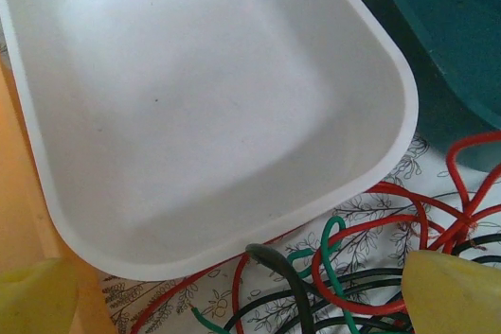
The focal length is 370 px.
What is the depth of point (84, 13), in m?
0.266
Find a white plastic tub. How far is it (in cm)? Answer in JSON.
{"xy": [214, 91], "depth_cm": 23.3}
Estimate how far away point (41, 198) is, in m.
0.149
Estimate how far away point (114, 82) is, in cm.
24.2
